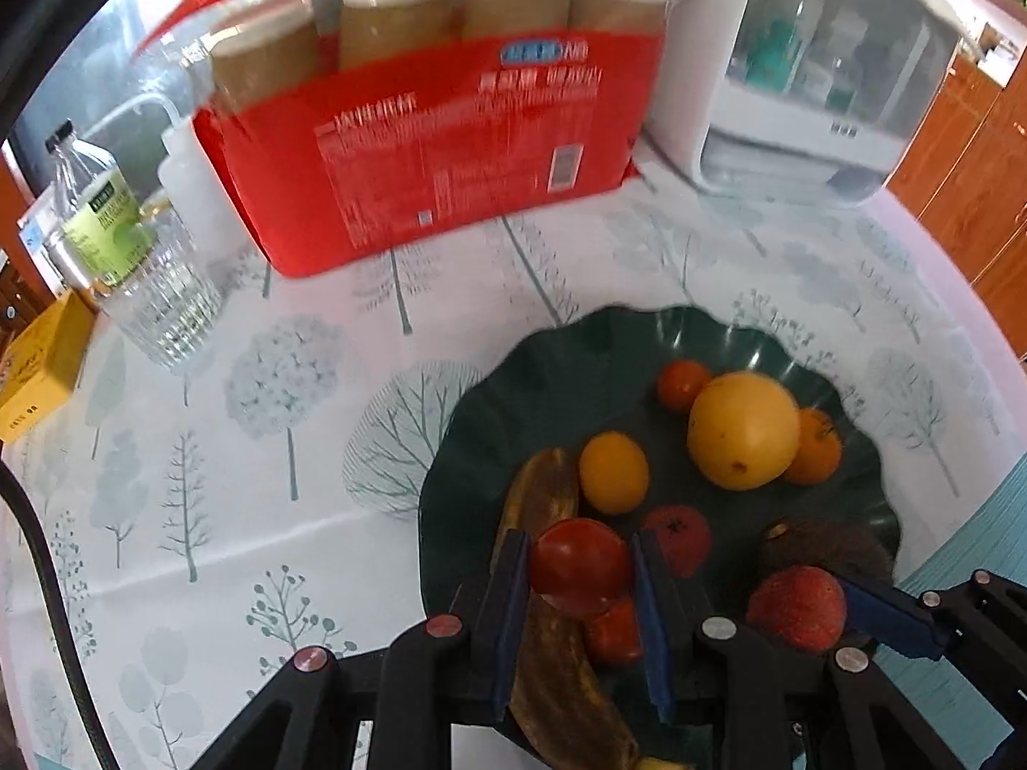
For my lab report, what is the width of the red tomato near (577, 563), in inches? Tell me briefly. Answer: The real-world width of the red tomato near (577, 563) is close to 1.1in.
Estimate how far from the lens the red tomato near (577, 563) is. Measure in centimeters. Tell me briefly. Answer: The red tomato near (577, 563) has a depth from the camera of 10.8cm.
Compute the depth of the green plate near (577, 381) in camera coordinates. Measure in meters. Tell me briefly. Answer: Seen from the camera, the green plate near (577, 381) lies at a depth of 0.221m.
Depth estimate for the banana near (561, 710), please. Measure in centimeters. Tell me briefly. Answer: The range from the camera to the banana near (561, 710) is 13.3cm.
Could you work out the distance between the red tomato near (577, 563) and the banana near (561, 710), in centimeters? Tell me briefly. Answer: Between the red tomato near (577, 563) and the banana near (561, 710), the distance is 6.9cm.
